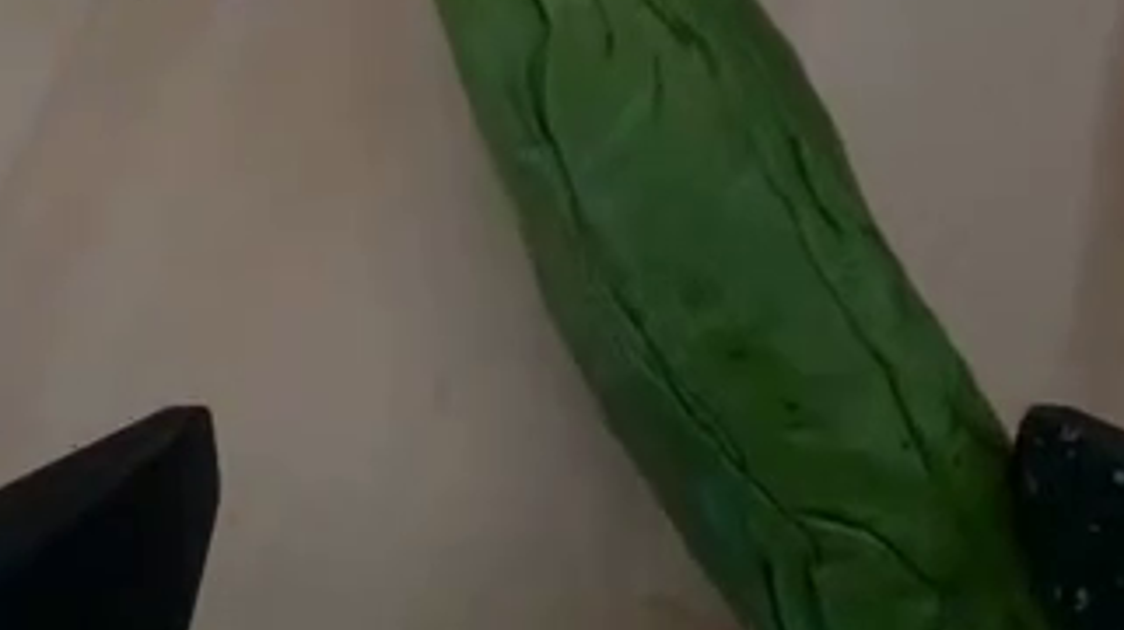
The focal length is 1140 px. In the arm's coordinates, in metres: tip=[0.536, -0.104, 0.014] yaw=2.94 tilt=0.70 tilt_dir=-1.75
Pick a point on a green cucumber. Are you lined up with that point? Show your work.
Green cucumber: at (702, 302)
Spot straight below the gripper: (637, 474)
Gap right in the image ~ 0.006 m
Gap up in the image ~ 0.012 m
Image right, in the arm's axes = (cos(yaw), sin(yaw)) = (cos(2.94), sin(2.94)) = (-0.980, 0.200)
Image up, in the arm's axes = (-sin(yaw), cos(yaw)) = (-0.200, -0.980)
Move = gap right * image right + gap up * image up = 0.006 * (-0.980, 0.200) + 0.012 * (-0.200, -0.980) = (-0.008, -0.011) m
Target = tip + move = (0.536, -0.104) + (-0.008, -0.011) = (0.528, -0.115) m
Length of the move = sqrt((-0.008)**2 + (-0.011)**2) = 0.014 m
Lined up (within 0.02 m)? 0.014 < 0.02, so yes
